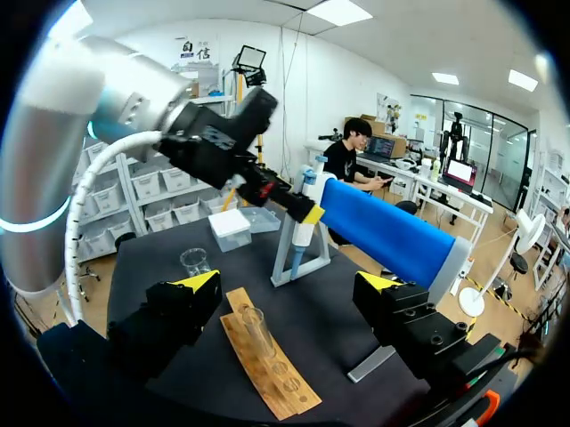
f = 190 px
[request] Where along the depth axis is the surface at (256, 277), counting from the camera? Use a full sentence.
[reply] The surface at (256, 277) appears at a camera distance of 44.1cm.
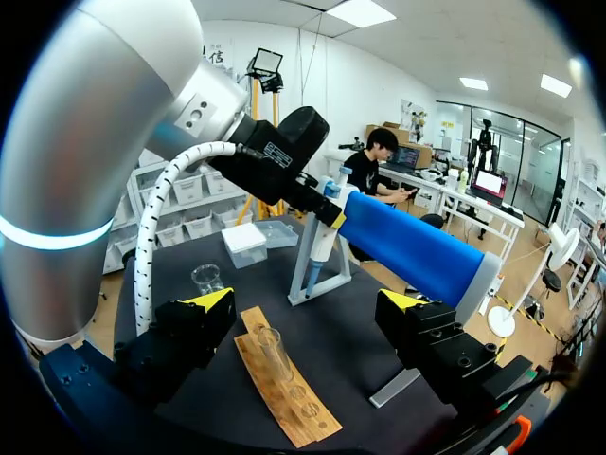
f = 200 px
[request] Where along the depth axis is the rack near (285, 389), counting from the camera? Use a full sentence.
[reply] The rack near (285, 389) appears at a camera distance of 18.5cm.
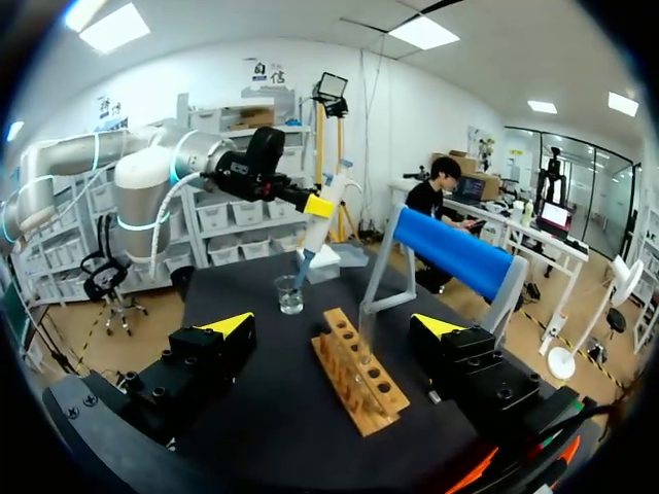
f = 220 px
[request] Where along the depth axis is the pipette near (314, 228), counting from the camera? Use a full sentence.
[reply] The pipette near (314, 228) appears at a camera distance of 31.6cm.
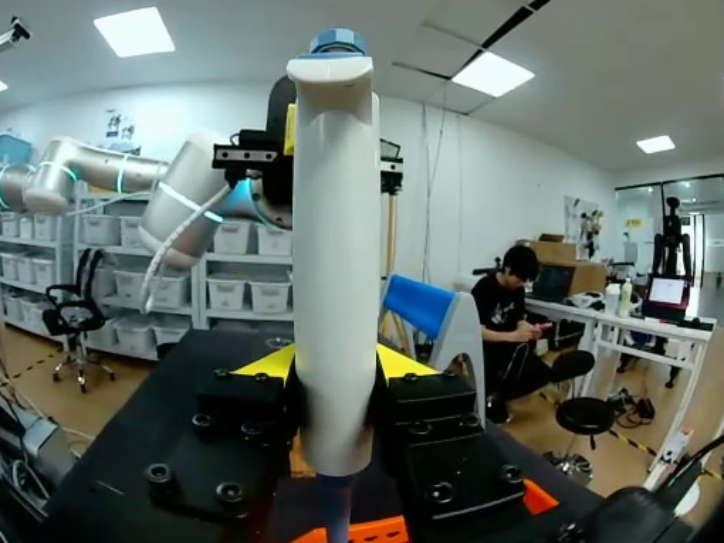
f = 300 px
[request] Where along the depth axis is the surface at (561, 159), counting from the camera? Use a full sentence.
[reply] The surface at (561, 159) appears at a camera distance of 353.7cm.
